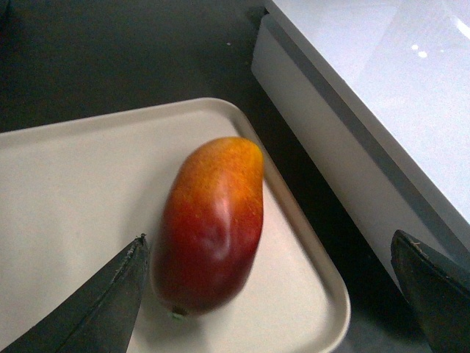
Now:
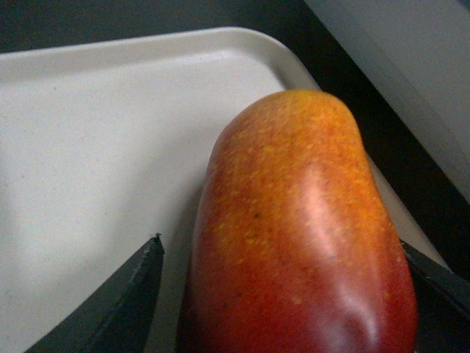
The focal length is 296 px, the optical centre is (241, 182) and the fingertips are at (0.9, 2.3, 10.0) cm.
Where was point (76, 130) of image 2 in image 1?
[109, 160]
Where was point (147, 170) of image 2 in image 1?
[152, 179]
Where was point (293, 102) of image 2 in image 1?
[220, 143]
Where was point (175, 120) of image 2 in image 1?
[169, 152]
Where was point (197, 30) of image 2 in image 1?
[186, 100]
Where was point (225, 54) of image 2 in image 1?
[203, 113]
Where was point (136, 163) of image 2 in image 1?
[145, 176]
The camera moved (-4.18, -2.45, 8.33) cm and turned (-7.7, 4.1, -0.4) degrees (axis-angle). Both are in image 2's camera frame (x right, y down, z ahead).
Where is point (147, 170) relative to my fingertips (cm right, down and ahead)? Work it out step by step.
Same point in image 1: (152, 179)
Lens distortion: small
Without the rotation = (152, 179) rotated by (7.7, -4.1, 0.4) degrees = (127, 138)
Shift in y = 138 − 170 = -32 px
Pixels from centre = 138 − 182 = -44 px
Depth = (focal length × move down − pixels from centre × move ahead) / shift = (296 × (-2.45) − (-44) × 8.33) / (-32) = (-725.2 − (-366.52)) / (-32) = -358.68 / (-32) = 11.2 cm
Right of the camera = (x − centre x) × depth / focal length = (147 − 241) × 11.2 / 296 = -3.6 cm
Down from the camera = (y − centre y) × depth / focal length = (170 − 182) × 11.2 / 296 = -0.5 cm
From the fingertips = (right, down, depth) − fingertips = (-3.6, -0.5, 11.2) − (0.9, 2.3, 10.0) = (-4.5, -2.8, 1.2) cm
Between the fingers? no
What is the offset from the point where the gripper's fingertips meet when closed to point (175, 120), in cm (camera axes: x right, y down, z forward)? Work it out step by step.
Same point in image 1: (169, 152)
Lens distortion: small
Without the rotation = (169, 152) rotated by (7.7, -4.1, 0.4) degrees = (144, 109)
Shift in x = 144 − 175 = -31 px
Pixels from centre = 144 − 241 = -97 px
Depth = (focal length × move right − pixels from centre × move ahead) / shift = (296 × (-4.18) − (-97) × 8.33) / (-31) = (-1237.28 − (-808.01)) / (-31) = -429.27 / (-31) = 13.8 cm
Right of the camera = (x − centre x) × depth / focal length = (175 − 241) × 13.8 / 296 = -3.1 cm
Down from the camera = (y − centre y) × depth / focal length = (120 − 182) × 13.8 / 296 = -2.9 cm
From the fingertips = (right, down, depth) − fingertips = (-3.1, -2.9, 13.8) − (0.9, 2.3, 10.0) = (-4.0, -5.2, 3.8) cm
Between the fingers? no
